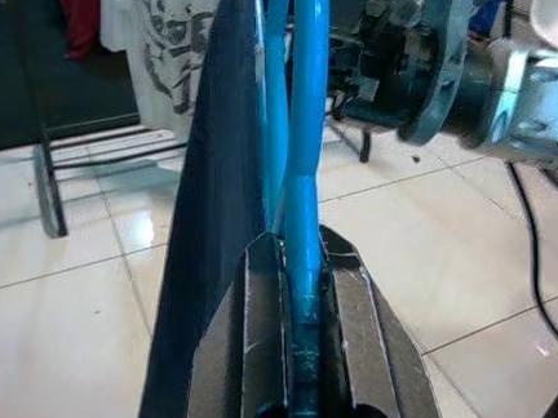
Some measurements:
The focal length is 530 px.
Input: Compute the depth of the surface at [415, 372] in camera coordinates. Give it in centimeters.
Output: Roughly 7.2 cm from the viewpoint.
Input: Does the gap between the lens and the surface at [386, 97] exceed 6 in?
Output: yes
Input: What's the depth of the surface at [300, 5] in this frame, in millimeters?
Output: Estimated at 87 mm.
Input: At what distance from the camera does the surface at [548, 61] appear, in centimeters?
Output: Around 28.9 cm.
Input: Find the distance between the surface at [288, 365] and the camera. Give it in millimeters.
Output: Depth: 69 mm.
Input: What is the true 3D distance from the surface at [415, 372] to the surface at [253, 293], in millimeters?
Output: Best guess: 24 mm.
